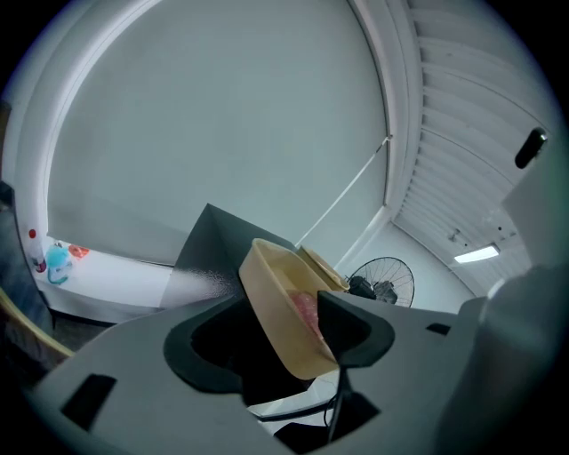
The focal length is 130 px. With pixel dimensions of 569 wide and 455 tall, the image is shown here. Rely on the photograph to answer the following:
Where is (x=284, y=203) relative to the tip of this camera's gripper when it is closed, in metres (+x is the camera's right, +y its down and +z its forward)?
(0.011, -0.220, 0.787)

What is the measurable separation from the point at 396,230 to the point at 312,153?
349.2 centimetres

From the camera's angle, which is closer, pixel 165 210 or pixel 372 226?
pixel 165 210

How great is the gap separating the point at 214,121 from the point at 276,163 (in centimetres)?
36.9

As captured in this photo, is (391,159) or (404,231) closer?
(391,159)

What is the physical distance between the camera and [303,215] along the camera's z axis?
43.44 inches

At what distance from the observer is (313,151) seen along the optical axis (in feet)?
2.493

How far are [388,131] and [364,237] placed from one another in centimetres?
199.6

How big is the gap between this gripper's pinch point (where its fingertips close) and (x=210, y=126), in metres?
0.608

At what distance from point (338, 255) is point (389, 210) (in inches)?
58.21

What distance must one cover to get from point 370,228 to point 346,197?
1.644 metres

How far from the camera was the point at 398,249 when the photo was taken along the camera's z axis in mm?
2728

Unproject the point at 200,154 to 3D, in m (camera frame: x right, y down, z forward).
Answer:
(-0.330, -0.298, 0.454)

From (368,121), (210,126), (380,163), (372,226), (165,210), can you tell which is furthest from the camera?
(372,226)

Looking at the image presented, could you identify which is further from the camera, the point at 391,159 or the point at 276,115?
the point at 391,159

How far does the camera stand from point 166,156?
15.00 inches

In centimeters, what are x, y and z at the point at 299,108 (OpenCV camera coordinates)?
(8.6, -60.1, 54.4)

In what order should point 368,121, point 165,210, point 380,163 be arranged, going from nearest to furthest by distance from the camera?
1. point 165,210
2. point 368,121
3. point 380,163

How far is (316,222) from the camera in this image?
1.292 m

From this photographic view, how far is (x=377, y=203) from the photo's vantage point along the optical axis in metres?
2.074

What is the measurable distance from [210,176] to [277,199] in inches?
16.86

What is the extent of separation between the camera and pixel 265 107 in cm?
46.8

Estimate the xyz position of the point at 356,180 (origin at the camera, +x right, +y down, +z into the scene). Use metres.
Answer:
(0.769, -0.489, 1.254)

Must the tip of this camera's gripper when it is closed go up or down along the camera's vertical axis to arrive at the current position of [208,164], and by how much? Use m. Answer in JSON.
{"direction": "up", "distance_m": 0.322}

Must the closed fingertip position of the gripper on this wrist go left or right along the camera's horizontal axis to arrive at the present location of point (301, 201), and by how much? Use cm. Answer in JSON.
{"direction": "right", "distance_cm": 13.9}

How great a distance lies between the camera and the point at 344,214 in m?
1.539

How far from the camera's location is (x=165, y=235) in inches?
21.96
